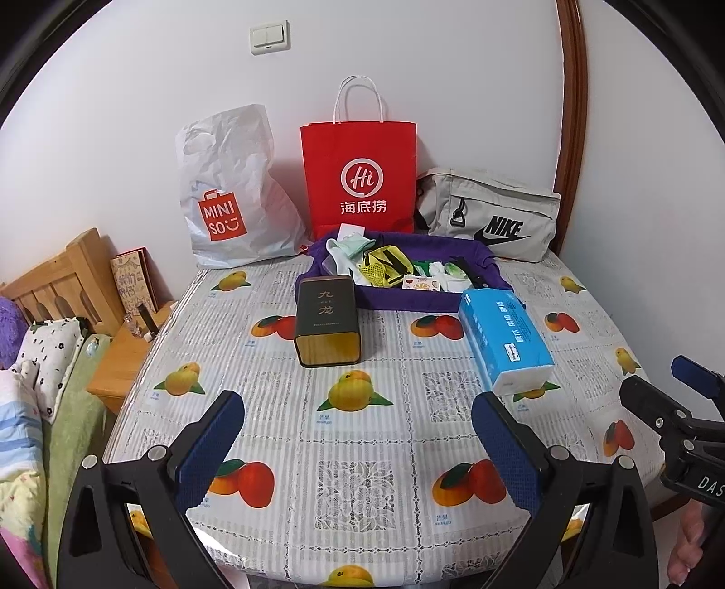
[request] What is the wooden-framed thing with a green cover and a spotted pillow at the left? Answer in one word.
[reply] Bed
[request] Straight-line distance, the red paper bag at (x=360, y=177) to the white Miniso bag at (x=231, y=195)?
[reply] 25.5 cm
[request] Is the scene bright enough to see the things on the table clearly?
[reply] Yes, the scene is brightly lit and the things on the table are clear.
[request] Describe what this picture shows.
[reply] A table with a fruit-patterned cover holds several bags, two boxes and a purple bin of small items against a white wall, with a bed to the left and black gripper parts in the foreground.
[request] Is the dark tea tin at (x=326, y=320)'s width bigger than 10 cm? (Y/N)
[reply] N
